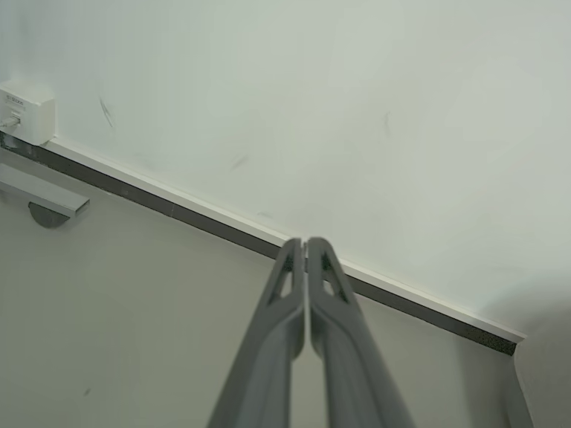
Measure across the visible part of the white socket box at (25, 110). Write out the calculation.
Physical size ≈ 10.5 cm
Edge pixels: (25, 82), (25, 141)
Apparent size = 141 - 82 = 59 px
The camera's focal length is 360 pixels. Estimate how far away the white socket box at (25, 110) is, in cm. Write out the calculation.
Distance from the camera = focal length × physical size / apparent size = 360 × 10.5 / 59 = 64.1 cm
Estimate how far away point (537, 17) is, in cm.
47.5
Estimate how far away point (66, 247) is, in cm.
62.2
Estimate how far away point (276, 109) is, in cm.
60.6
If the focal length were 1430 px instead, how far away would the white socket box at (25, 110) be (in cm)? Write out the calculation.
Distance from the camera = focal length × physical size / apparent size = 1430 × 10.5 / 59 = 254.5 cm
